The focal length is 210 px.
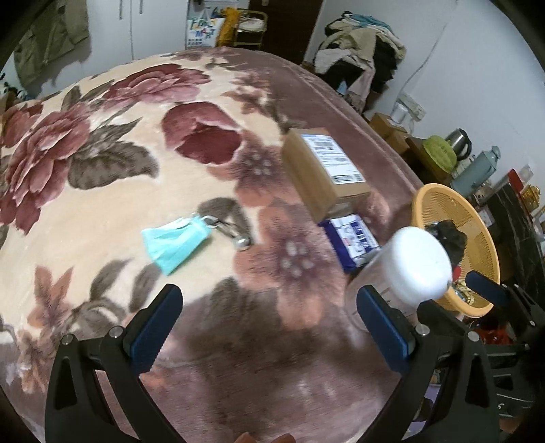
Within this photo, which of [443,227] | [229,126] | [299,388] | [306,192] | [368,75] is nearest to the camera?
[299,388]

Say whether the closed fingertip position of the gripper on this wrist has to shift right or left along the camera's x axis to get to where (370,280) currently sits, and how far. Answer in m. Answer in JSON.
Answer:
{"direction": "right", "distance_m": 0.122}

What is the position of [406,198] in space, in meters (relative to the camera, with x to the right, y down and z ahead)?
(0.321, -0.069, 0.425)

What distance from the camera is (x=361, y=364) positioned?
235 millimetres

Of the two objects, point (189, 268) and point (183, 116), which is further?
point (183, 116)

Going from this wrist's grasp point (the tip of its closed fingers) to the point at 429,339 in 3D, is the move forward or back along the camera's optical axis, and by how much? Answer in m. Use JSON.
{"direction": "back", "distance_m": 0.073}

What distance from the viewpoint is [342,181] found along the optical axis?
0.317m

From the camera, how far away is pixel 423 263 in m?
0.184

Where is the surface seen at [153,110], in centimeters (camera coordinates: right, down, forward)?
(-30.7, -30.4, 42.1)

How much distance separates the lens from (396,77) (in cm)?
113.5

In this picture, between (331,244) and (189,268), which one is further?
(331,244)

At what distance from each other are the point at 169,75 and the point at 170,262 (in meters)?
0.698

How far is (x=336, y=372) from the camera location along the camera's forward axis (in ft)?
0.747

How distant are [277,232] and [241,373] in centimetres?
21.1

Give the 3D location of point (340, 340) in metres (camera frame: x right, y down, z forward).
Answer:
(0.097, 0.159, 0.255)

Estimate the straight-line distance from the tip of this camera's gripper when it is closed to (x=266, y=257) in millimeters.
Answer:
170

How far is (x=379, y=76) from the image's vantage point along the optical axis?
1078mm

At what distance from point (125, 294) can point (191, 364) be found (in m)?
0.131

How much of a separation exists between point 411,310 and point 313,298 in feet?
0.454

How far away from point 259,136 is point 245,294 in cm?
33.4

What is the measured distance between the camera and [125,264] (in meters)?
0.248

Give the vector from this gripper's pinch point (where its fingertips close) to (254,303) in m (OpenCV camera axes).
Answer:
(-0.023, 0.067, 0.140)

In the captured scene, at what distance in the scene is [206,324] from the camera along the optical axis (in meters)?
0.248

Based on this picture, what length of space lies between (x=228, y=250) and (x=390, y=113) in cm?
177.8

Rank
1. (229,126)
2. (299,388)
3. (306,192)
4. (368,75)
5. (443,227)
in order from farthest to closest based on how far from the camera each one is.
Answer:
(368,75), (229,126), (306,192), (443,227), (299,388)

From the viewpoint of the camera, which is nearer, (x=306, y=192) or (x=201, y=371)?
(x=201, y=371)

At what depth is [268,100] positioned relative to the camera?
19.92 inches
